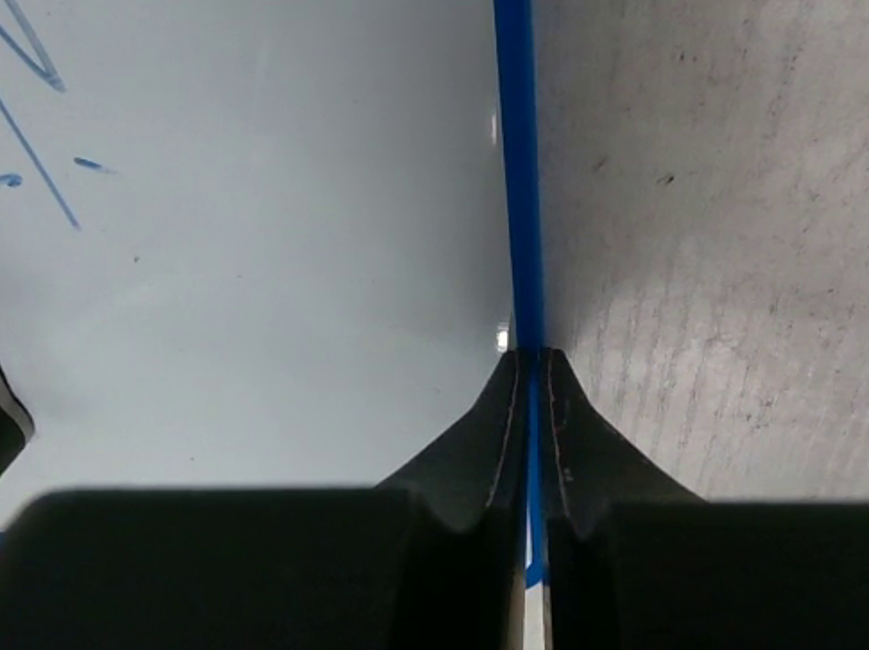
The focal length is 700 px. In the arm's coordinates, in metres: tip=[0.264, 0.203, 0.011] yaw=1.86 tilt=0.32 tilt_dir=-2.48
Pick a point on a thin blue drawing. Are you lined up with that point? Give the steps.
Thin blue drawing: pixel (9, 179)
Spot straight below the gripper: (536, 355)
Gap right in the picture ≈ -0.110 m
Gap up in the picture ≈ 0.038 m
Picture right, in the arm's axes = (cos(yaw), sin(yaw)) = (cos(1.86), sin(1.86)) = (-0.285, 0.958)
Picture up, in the arm's axes = (-sin(yaw), cos(yaw)) = (-0.958, -0.285)
Move = gap right × picture right + gap up × picture up = -0.110 × (-0.285, 0.958) + 0.038 × (-0.958, -0.285) = (-0.005, -0.116) m
Target = tip + move = (0.264, 0.203) + (-0.005, -0.116) = (0.259, 0.087) m
Distance to move = √((-0.005)² + (-0.116)²) = 0.116 m
Lined up (within 0.02 m)? 0.116 ≥ 0.02, so no
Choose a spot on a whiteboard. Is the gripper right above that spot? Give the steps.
Whiteboard: pixel (237, 201)
Spot straight below the gripper: (536, 355)
Gap right in the picture ≈ -0.061 m
Gap up in the picture ≈ 0.035 m
Picture right, in the arm's axes = (cos(yaw), sin(yaw)) = (cos(1.86), sin(1.86)) = (-0.285, 0.958)
Picture up, in the arm's axes = (-sin(yaw), cos(yaw)) = (-0.958, -0.285)
Move = gap right × picture right + gap up × picture up = -0.061 × (-0.285, 0.958) + 0.035 × (-0.958, -0.285) = (-0.016, -0.068) m
Target = tip + move = (0.264, 0.203) + (-0.016, -0.068) = (0.248, 0.135) m
Distance to move = √((-0.016)² + (-0.068)²) = 0.070 m
Lined up (within 0.02 m)? 0.070 ≥ 0.02, so no
